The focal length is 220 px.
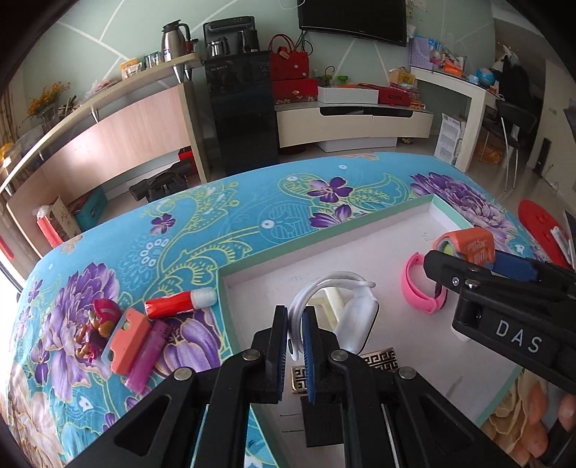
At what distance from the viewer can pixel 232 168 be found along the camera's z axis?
3.803 ft

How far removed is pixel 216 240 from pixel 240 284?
0.236ft

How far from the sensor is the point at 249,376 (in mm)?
69

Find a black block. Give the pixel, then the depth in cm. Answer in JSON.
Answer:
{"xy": [320, 421], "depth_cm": 10.9}

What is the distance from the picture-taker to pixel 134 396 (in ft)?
0.442

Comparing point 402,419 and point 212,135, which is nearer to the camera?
point 402,419

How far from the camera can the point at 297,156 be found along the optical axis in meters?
1.330

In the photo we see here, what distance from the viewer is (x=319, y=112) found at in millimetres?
1090

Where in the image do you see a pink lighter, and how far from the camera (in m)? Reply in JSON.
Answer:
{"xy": [147, 356], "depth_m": 0.159}

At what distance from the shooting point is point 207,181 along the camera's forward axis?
0.916 meters

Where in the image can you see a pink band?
[414,290]

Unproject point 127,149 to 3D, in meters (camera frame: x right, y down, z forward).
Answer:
(-0.999, -0.630, 0.950)

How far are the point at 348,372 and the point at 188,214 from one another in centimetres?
29.2

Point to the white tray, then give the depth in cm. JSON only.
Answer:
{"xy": [396, 248], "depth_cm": 23.2}

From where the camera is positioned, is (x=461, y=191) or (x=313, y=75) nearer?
(x=461, y=191)

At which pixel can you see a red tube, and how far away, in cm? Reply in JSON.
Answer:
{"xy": [180, 306], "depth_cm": 18.7}

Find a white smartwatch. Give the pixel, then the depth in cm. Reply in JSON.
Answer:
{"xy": [356, 316], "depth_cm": 12.3}

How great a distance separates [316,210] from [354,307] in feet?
0.585

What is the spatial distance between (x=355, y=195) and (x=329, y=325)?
8.07 inches

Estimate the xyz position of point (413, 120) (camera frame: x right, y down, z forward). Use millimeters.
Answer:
(930, -1023, 1284)

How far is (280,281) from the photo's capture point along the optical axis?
215 millimetres

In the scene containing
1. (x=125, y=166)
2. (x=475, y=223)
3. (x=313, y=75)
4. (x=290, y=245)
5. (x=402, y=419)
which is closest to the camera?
(x=402, y=419)

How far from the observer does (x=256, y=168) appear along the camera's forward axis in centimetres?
120.3
